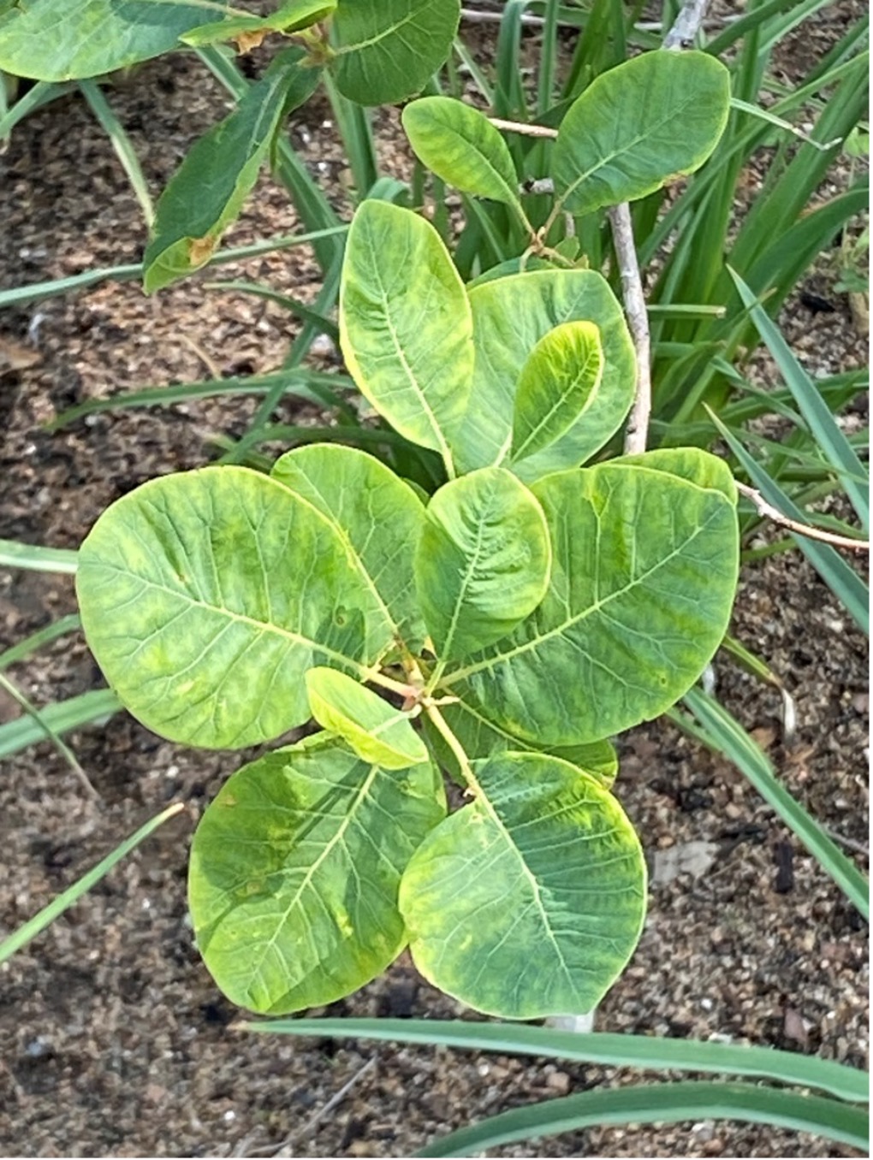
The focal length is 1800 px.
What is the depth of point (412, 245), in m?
0.418
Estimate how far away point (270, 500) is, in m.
0.394
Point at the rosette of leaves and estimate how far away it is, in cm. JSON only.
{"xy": [425, 648], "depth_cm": 43.4}
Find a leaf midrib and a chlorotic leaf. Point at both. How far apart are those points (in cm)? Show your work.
Leaf midrib: pixel (234, 616), depth ≈ 39.7 cm
Chlorotic leaf: pixel (222, 605), depth ≈ 39.6 cm
Gap across the image ≈ 0.4 cm
Depth gap = 39.7 - 39.6 = 0.1 cm
Distance = √(gap across the image² + depth gap²) = √(0.4² + 0.1²) = 0.4 cm
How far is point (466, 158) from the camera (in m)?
0.458
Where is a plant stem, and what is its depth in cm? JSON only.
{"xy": [632, 322], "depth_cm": 51.4}
